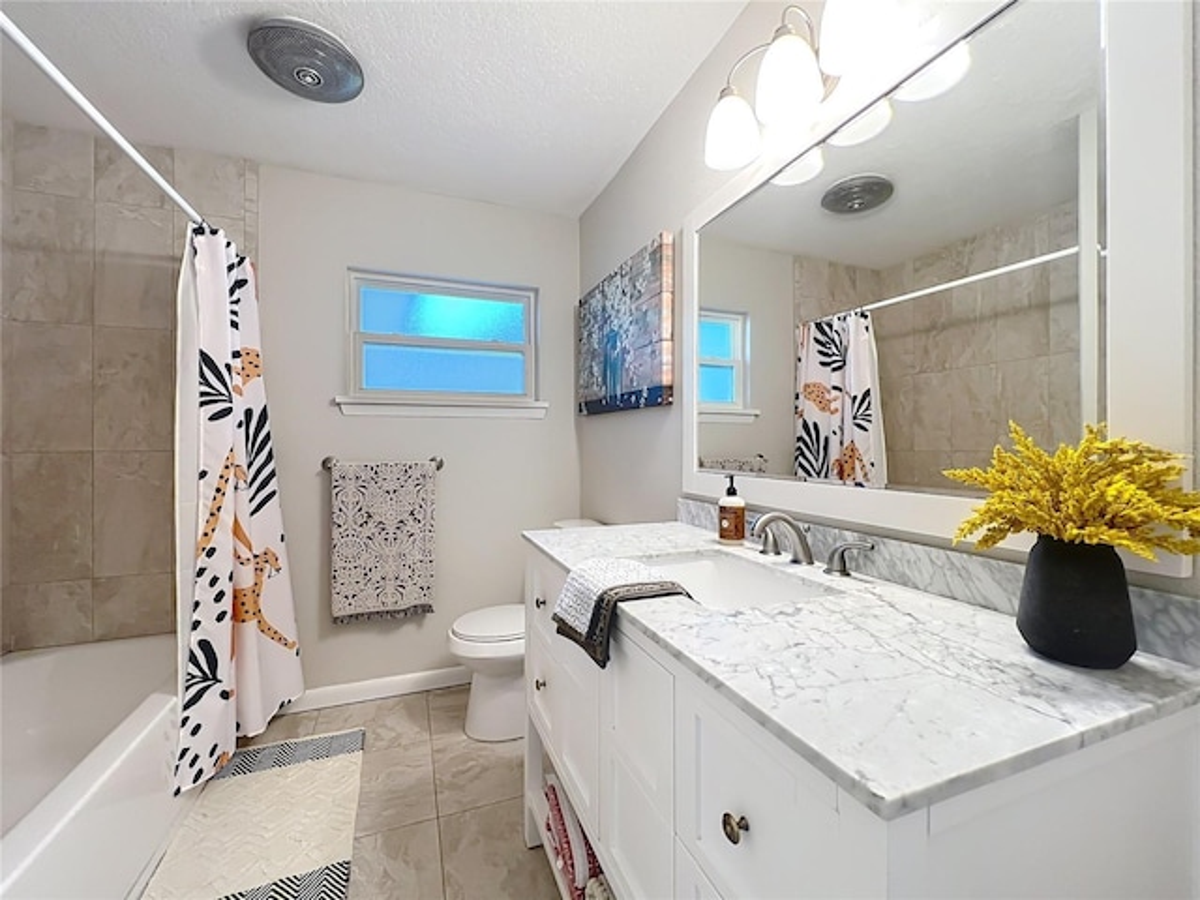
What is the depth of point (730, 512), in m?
1.314
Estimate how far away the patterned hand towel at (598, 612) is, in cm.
87.2
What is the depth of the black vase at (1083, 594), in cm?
57.8
